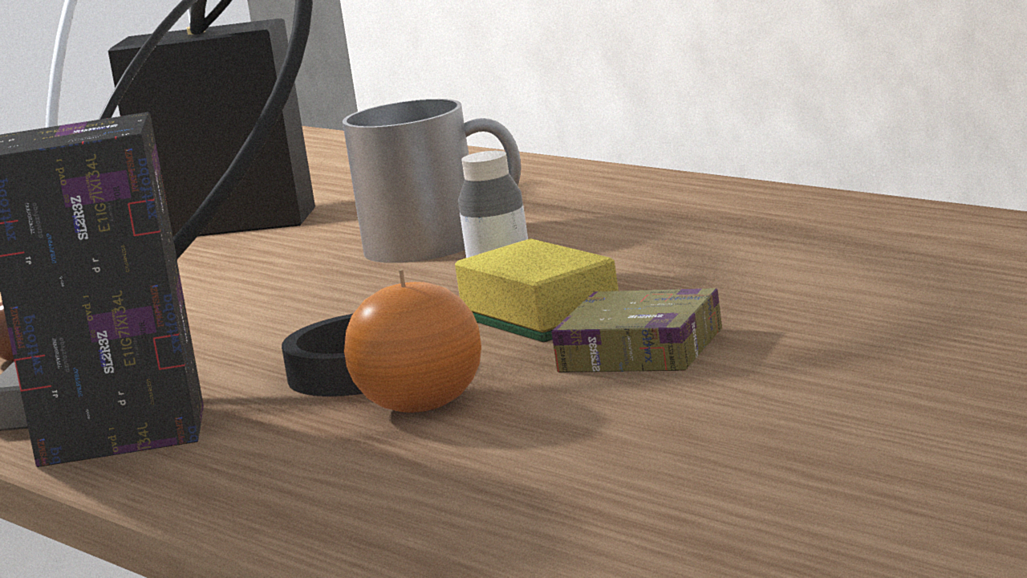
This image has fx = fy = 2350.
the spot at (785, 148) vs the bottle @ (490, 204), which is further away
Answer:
the spot at (785, 148)
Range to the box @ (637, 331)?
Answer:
about 136 cm
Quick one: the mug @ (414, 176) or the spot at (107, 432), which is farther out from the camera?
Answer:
the mug @ (414, 176)
